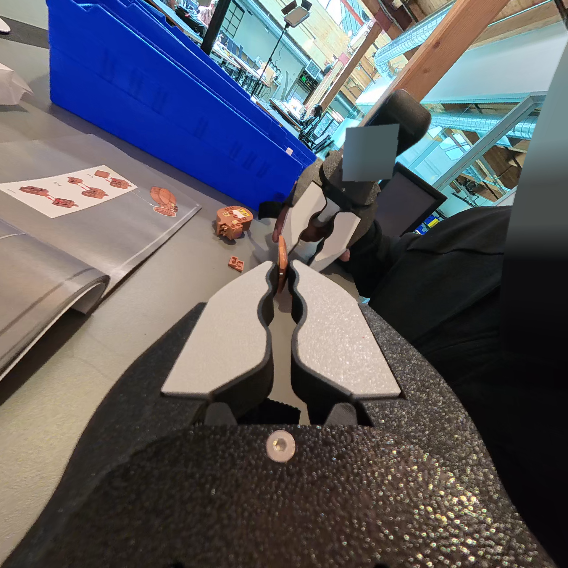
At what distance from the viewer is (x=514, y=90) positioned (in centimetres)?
251.7

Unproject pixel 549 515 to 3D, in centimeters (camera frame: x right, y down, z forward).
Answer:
(19.0, 16.6, 17.1)

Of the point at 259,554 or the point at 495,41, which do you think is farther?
the point at 495,41

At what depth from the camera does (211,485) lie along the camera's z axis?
1.71 inches

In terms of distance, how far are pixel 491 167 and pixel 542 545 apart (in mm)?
5818

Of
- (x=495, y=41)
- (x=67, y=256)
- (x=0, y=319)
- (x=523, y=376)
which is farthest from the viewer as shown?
(x=495, y=41)

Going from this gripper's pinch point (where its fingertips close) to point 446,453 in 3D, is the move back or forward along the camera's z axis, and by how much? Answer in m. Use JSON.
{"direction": "back", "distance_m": 0.091}

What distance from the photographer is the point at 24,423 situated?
99 millimetres

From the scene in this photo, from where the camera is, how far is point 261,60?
193.72 inches

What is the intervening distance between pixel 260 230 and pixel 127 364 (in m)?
0.262

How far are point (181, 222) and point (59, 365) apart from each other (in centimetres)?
16.8

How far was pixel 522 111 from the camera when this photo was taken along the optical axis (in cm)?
232.5

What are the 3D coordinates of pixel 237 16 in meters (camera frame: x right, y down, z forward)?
(-0.907, -5.271, 4.700)

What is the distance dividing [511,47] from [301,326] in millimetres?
4922

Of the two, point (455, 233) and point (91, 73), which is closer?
point (91, 73)

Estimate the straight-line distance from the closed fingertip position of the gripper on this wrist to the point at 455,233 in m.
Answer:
0.329

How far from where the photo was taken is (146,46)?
0.738 ft

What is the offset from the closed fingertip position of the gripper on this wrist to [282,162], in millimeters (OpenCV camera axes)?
(-2, -161, 194)

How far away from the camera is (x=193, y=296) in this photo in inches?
7.82

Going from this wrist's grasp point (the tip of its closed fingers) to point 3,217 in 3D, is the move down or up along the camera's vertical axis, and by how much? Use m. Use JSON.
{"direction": "up", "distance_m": 0.028}

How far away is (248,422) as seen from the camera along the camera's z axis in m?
0.159

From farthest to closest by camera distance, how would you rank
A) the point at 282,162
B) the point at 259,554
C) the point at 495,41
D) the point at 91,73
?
1. the point at 495,41
2. the point at 282,162
3. the point at 91,73
4. the point at 259,554

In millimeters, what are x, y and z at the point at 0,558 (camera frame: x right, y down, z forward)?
(-93, 90, 78)

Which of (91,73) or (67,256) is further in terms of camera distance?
(91,73)

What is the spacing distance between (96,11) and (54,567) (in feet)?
1.134

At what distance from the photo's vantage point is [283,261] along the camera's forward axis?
135 mm

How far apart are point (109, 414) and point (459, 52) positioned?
6.818 feet
